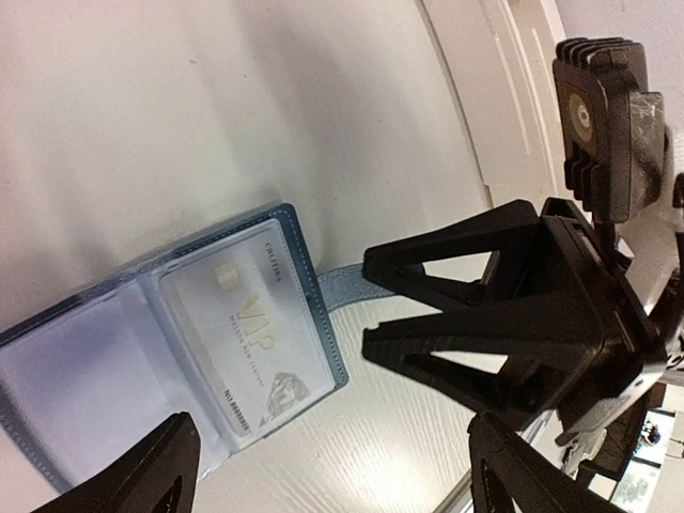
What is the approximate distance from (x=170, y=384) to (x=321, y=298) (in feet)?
0.271

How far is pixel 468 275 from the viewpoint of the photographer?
270mm

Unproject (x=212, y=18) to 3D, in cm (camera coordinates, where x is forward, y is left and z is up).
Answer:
(13.6, 5.4, 10.5)

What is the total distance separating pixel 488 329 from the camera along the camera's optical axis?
4.21 inches

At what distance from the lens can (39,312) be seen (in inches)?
4.21

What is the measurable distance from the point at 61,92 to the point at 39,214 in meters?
0.047

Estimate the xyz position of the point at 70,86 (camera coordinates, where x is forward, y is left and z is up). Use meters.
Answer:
(0.106, 0.101, 0.063)

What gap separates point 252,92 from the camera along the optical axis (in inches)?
6.03

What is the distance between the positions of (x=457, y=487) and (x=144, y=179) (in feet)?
1.264

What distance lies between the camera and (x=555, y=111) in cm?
26.1

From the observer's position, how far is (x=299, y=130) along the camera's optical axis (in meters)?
0.170

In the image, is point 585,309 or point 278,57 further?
point 278,57

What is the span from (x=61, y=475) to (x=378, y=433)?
19.2 cm

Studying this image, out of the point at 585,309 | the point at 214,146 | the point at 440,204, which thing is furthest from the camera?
the point at 440,204

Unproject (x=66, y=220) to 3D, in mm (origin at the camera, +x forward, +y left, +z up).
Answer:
(112, 100, 11)

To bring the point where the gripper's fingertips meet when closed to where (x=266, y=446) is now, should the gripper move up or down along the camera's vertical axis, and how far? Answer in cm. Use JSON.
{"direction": "down", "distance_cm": 5.2}

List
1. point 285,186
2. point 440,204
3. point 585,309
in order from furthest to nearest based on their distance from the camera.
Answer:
1. point 440,204
2. point 285,186
3. point 585,309

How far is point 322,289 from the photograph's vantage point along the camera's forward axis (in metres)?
0.179

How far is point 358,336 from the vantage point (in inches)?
8.03

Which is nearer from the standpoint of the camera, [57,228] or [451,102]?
[57,228]

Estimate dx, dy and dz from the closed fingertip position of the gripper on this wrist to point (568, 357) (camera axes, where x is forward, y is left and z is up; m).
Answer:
(0.000, -0.073, 0.020)

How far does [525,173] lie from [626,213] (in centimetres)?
15.5

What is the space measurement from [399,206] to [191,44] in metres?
0.144

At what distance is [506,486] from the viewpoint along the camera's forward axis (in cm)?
6.8

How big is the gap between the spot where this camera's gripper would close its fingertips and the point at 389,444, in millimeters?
169

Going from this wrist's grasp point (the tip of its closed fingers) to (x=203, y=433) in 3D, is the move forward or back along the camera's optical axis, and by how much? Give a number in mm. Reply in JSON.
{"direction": "forward", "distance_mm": 52}

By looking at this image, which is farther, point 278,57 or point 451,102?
point 451,102
